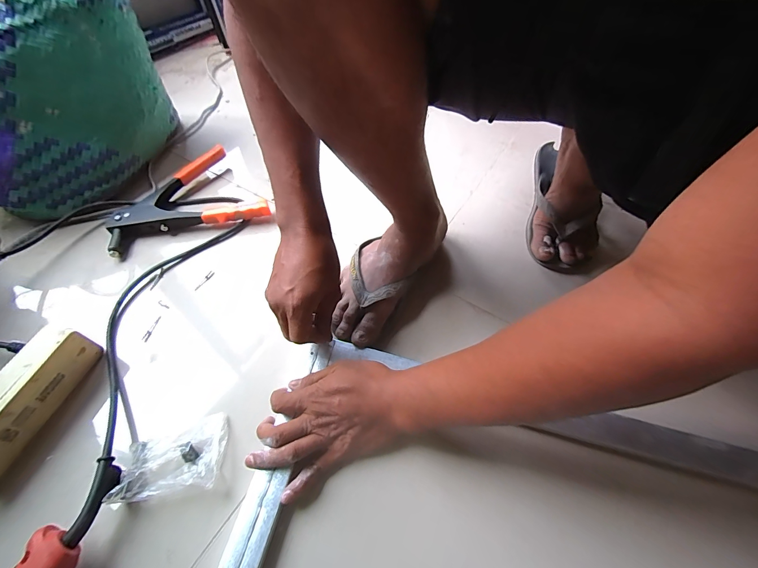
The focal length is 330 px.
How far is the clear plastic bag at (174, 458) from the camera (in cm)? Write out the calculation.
Endpoints: (103, 502), (224, 478)
Physical size ≈ 12.5 cm
Size in the image = √((224 - 103)² + (502 - 478)²) = 123 px
Distance = focal length × physical size / size in the image = 330 × 12.5 / 123 = 33.5 cm
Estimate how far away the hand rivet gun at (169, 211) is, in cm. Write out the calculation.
Endpoints: (107, 251), (268, 203)
Physical size ≈ 28.6 cm
Size in the image = √((268 - 107)² + (251 - 203)²) = 168 px
Distance = focal length × physical size / size in the image = 330 × 28.6 / 168 = 56.2 cm
